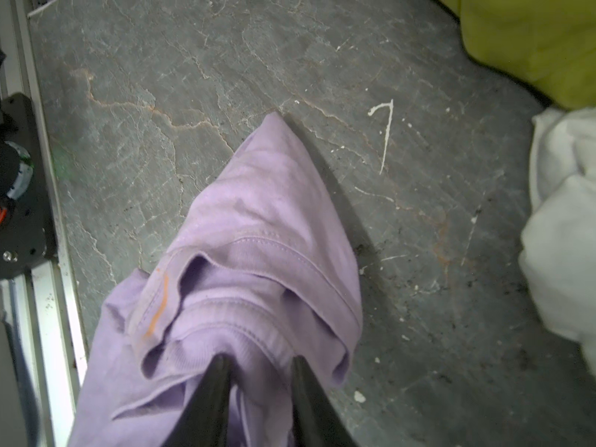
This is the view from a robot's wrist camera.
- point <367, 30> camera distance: 26.4 centimeters.
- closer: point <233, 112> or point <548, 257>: Point <548, 257>.
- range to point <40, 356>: 19.2 centimeters.
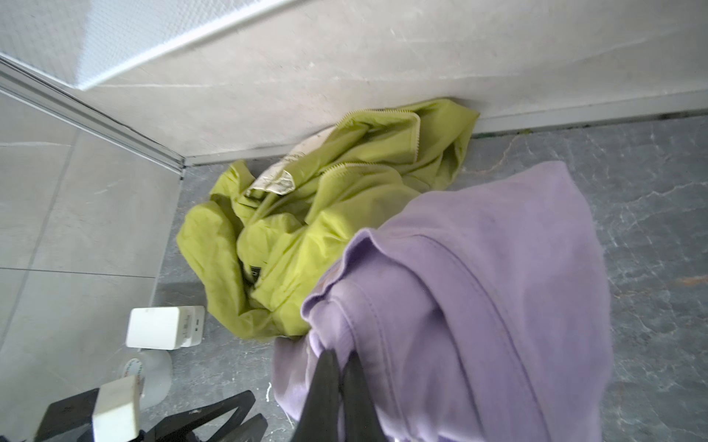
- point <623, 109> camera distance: 30.2 centimeters.
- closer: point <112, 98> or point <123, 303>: Point <112, 98>.
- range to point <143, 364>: 45.4 centimeters.
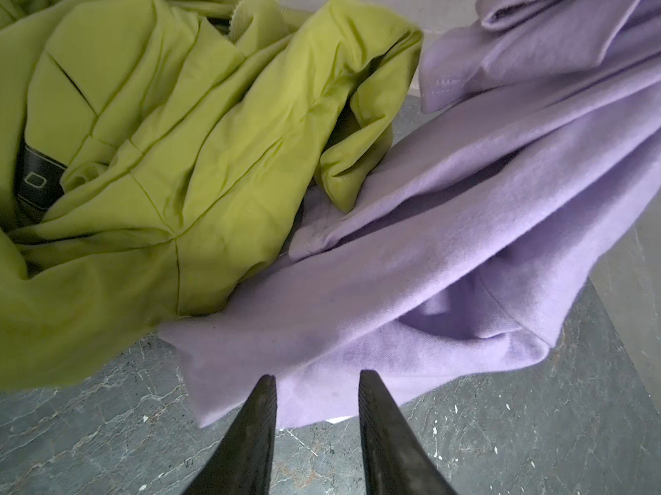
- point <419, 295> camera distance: 11.0 centimeters.
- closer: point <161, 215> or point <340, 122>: Point <161, 215>.
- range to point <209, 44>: 14.1 centimeters.
